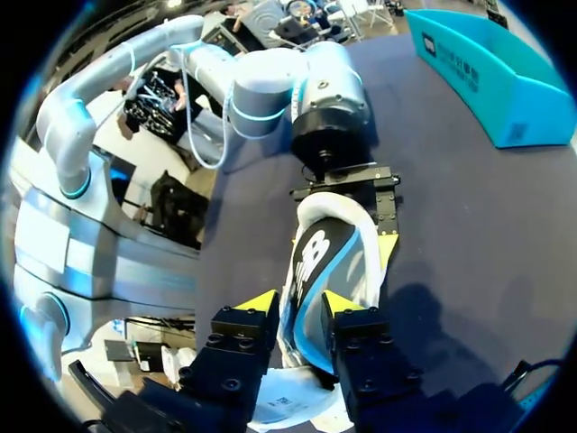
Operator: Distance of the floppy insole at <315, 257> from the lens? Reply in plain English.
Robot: Roughly 0.139 m.
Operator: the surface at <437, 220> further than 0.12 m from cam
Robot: Yes.
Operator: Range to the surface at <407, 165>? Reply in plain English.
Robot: Depth: 0.236 m.
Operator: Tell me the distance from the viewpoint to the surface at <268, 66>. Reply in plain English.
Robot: Maybe 0.207 m.
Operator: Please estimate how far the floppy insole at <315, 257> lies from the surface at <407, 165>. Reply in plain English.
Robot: Roughly 0.204 m.
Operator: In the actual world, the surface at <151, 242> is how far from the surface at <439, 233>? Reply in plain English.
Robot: approx 0.848 m
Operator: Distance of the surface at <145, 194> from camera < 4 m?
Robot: Yes.
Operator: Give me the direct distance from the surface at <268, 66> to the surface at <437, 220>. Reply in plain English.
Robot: They're about 0.315 m apart.
